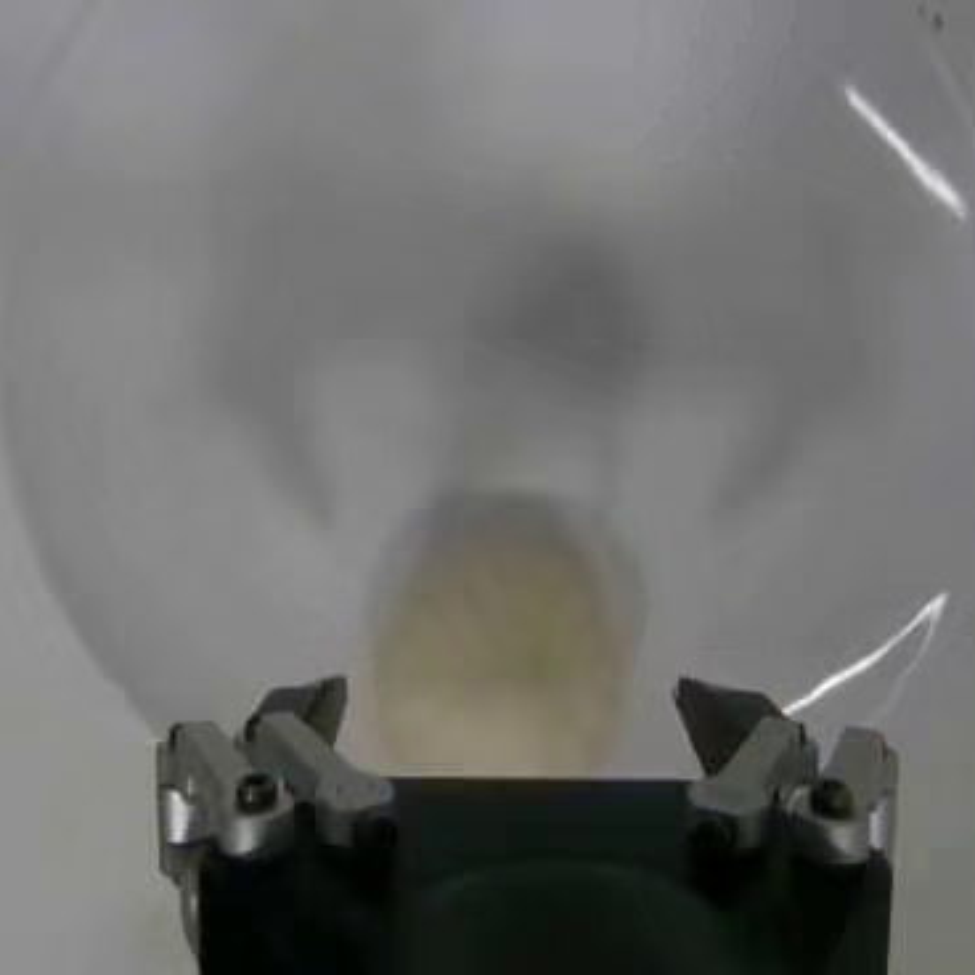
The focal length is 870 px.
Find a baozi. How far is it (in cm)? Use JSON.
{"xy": [504, 631], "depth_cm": 28.5}
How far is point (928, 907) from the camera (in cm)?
31.3
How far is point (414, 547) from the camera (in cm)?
28.5
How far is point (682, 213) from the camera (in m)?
0.28
